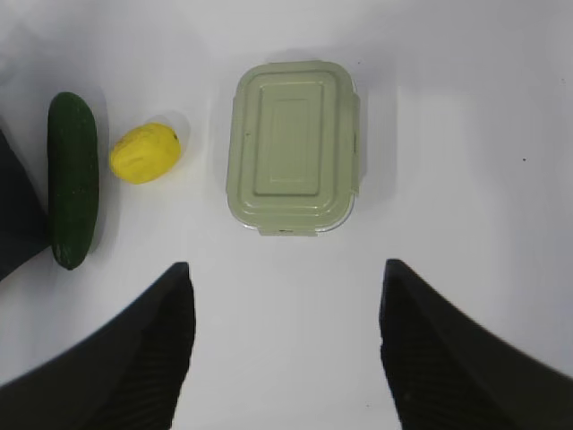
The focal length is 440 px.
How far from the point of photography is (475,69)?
398mm

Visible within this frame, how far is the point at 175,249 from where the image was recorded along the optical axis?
41.4cm

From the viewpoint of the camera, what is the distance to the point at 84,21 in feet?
1.625

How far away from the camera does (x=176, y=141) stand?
0.414 m

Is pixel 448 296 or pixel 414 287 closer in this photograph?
pixel 414 287

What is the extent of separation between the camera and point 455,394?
0.234ft

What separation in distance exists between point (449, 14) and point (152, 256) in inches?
14.17

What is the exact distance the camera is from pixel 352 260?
382mm

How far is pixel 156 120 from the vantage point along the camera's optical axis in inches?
17.70

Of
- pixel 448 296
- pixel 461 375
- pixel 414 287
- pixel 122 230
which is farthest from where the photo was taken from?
pixel 122 230

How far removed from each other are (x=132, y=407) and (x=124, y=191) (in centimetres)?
39.0

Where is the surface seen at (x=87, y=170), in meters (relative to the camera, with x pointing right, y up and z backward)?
(-0.190, 0.026, -0.418)

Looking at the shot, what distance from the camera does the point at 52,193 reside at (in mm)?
409

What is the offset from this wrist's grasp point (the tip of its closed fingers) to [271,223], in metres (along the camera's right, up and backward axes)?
(-0.012, 0.006, -0.223)

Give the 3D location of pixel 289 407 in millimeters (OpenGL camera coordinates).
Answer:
(1, -173, -366)

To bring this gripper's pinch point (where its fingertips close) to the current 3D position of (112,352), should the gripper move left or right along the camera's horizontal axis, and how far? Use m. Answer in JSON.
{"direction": "left", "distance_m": 0.029}

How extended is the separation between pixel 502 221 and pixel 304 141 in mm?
177

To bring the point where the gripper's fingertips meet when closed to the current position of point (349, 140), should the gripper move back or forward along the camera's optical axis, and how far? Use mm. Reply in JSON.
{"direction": "forward", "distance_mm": 227}

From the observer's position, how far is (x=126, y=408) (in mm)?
73

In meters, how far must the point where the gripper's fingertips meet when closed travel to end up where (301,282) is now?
0.270

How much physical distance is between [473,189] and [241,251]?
210 mm

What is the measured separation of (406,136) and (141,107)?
0.879 ft

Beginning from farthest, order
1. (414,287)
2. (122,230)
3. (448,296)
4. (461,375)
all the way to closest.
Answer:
(122,230) → (448,296) → (414,287) → (461,375)

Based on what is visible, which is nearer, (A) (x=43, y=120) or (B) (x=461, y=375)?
(B) (x=461, y=375)

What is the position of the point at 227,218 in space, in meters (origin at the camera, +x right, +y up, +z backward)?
(-0.057, -0.019, -0.412)

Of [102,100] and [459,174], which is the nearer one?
[459,174]

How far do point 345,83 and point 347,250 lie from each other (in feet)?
0.464
